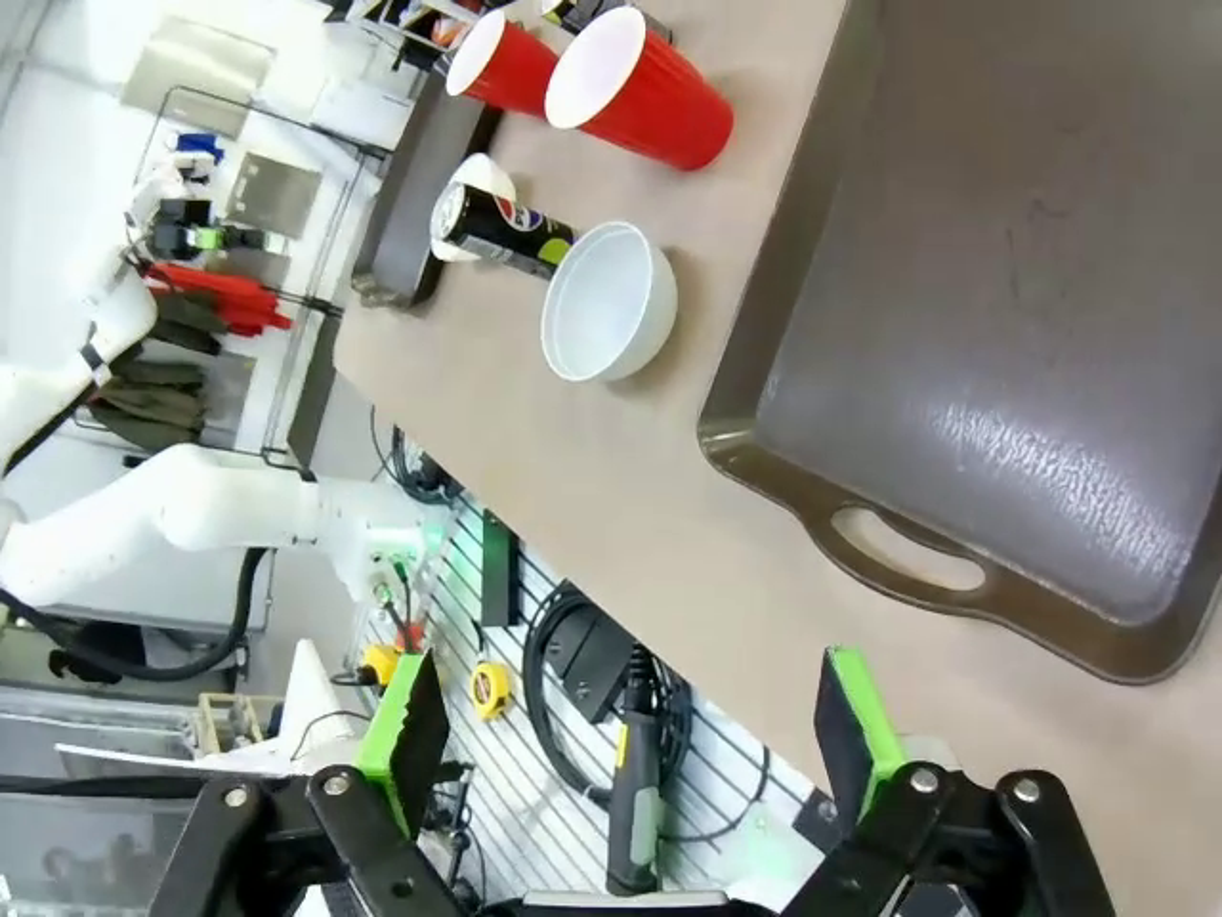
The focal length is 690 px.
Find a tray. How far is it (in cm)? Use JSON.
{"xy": [974, 352], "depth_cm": 30.0}
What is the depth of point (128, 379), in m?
3.31
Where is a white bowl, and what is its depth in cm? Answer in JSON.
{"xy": [613, 295], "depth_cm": 51.3}
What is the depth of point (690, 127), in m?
0.43
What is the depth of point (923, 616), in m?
0.30
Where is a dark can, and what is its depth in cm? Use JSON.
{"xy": [485, 224], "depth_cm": 51.5}
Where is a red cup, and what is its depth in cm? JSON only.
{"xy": [621, 86], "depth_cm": 37.9}
